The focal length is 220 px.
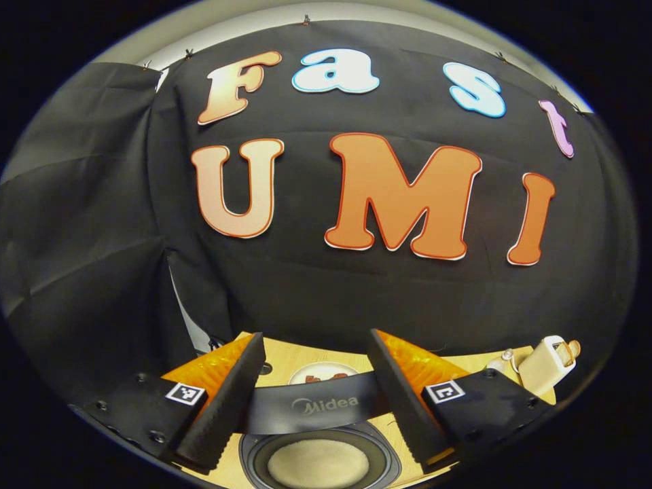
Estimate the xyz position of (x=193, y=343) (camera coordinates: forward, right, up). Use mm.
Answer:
(913, -723, -619)

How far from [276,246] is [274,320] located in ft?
1.08

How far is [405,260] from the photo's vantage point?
51.7cm

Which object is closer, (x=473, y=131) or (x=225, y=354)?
(x=225, y=354)

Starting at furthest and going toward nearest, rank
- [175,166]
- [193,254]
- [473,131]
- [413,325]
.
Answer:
[193,254]
[175,166]
[413,325]
[473,131]

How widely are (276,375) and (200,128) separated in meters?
0.90

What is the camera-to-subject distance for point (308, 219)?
534 millimetres

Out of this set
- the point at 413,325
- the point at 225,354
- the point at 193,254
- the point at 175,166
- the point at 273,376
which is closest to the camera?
the point at 225,354

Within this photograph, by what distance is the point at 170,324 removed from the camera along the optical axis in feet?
2.46

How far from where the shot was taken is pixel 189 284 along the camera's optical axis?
0.81 meters

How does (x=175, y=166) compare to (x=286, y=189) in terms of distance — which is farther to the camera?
(x=175, y=166)

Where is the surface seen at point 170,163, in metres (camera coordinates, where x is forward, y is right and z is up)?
(0.621, -0.593, 0.362)

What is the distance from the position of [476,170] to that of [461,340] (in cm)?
59.7

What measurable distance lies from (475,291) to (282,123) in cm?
73.5

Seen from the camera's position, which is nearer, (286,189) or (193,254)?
(286,189)

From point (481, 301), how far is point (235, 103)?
0.99 m

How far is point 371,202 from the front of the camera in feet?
1.58

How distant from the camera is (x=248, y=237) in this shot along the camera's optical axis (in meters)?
0.60

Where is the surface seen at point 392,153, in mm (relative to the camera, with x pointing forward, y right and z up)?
(438, 154, 233)

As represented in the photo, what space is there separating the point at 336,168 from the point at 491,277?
54.3 cm

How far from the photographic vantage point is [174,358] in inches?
28.84

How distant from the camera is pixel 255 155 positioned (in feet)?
1.65

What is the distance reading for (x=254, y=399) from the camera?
0.10 metres
